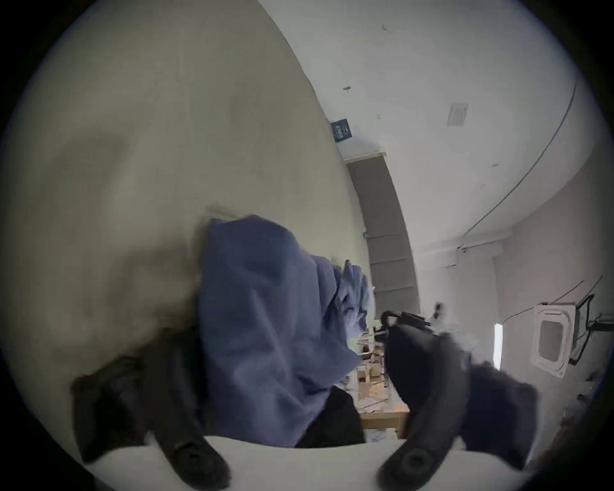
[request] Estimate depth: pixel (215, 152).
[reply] 11.0 centimeters
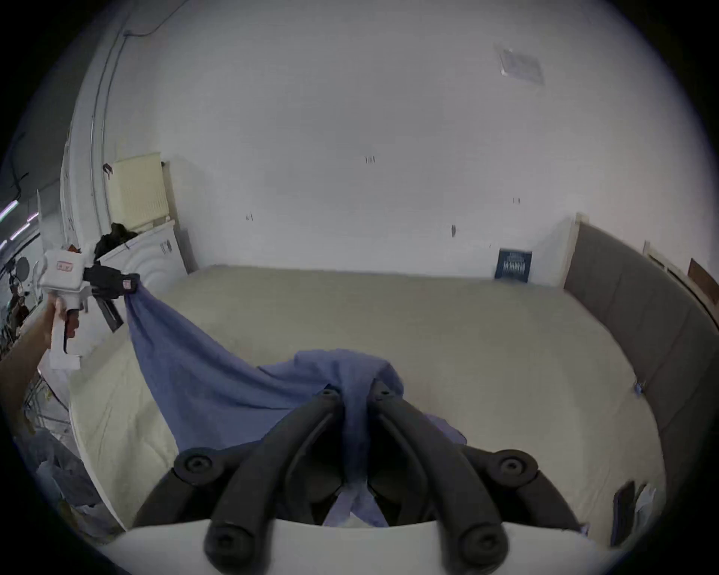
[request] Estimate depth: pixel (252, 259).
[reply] 109.3 centimeters
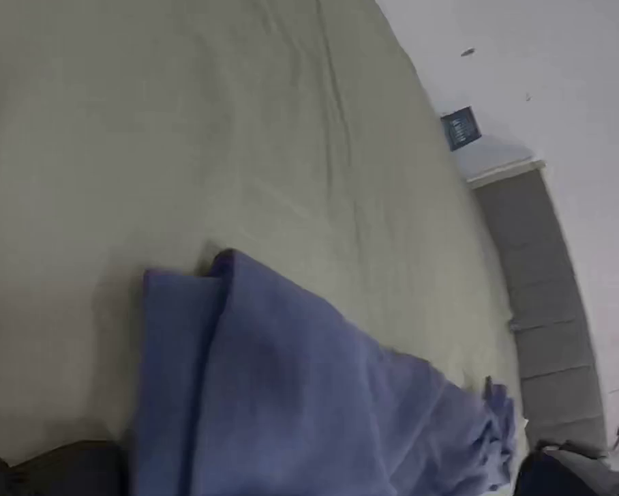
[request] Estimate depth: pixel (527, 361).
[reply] 105.6 centimeters
